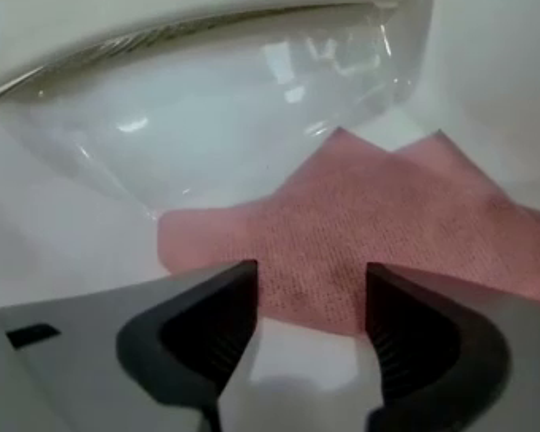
does point (443, 94) sit further than 5 centimeters away from the lens
Answer in JSON. -> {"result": true}
How much is the distance from point (416, 72) to point (405, 105)? Give it in centimeters. Answer in JSON. -> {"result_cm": 3}
depth from camera for point (245, 10)
Give it in centimeters. Answer in JSON. -> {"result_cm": 9}
